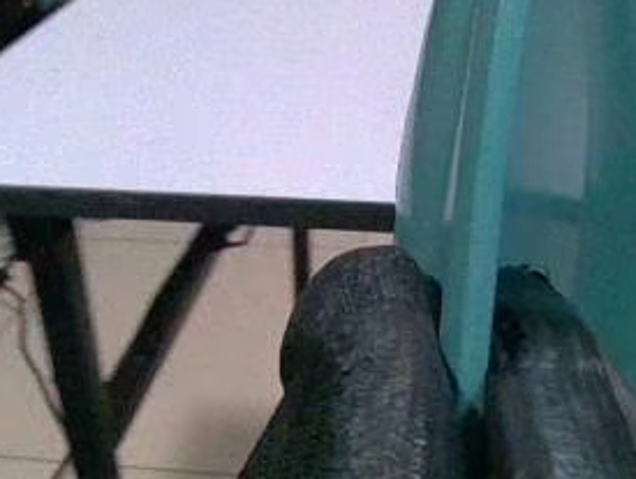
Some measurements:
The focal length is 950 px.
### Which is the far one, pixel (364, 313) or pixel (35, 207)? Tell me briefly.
The farther one is pixel (35, 207).

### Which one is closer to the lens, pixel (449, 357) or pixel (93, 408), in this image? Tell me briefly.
That's pixel (449, 357).

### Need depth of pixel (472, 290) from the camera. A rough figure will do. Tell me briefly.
Pixel (472, 290) sits about 8 centimeters away.

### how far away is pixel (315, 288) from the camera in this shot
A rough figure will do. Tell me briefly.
It's roughly 8 centimeters from the lens.

